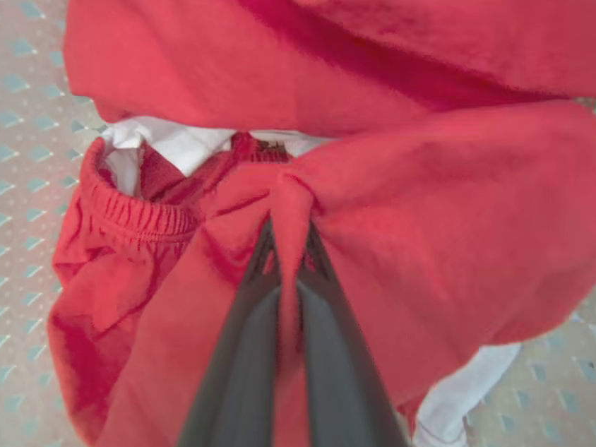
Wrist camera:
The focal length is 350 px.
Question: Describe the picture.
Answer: Dark gripper fingers pinch a fold of red fabric above a pile of red and white clothing on a pale, patterned surface.

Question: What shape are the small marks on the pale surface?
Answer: Diamond-like

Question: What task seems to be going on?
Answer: Picking up clothing

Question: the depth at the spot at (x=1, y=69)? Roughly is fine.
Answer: 11 cm

